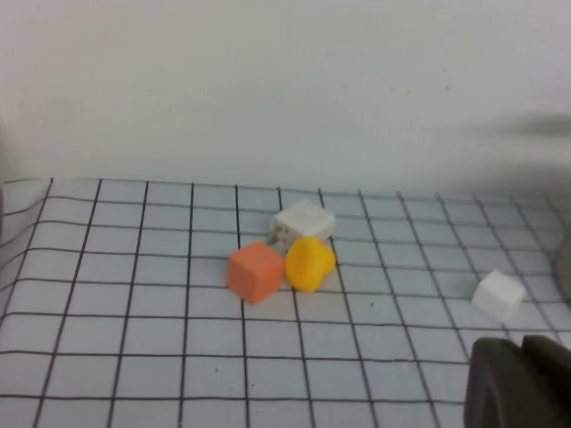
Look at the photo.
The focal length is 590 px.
### is the spot at pixel (324, 377) nearer to camera compared to the spot at pixel (366, 161)
Options: Yes | No
Yes

### What distance separates the spot at pixel (297, 217) from the camera?
Options: 0.618 m | 0.317 m
0.618 m

### Let me check the distance from the spot at pixel (543, 181) to the spot at pixel (297, 217).
Options: 0.195 m | 0.367 m | 0.691 m
0.367 m

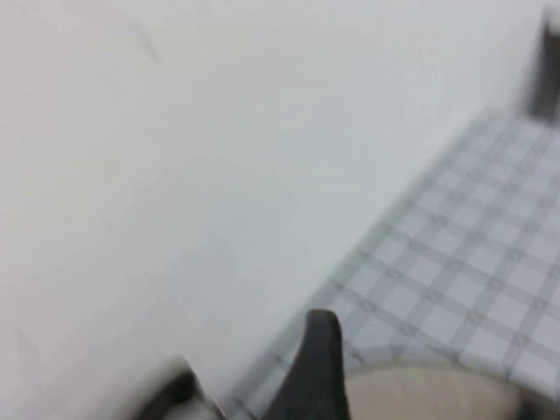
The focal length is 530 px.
### is the spot at pixel (39, 336) nearer to camera compared to the spot at pixel (460, 165)
Options: Yes | No
Yes

### What distance separates the spot at pixel (499, 350) from the camera?
Options: 0.522 m | 0.268 m
0.522 m

### Let me check the distance from the spot at pixel (183, 336) to the spot at pixel (112, 72).
Options: 0.190 m | 0.103 m
0.190 m

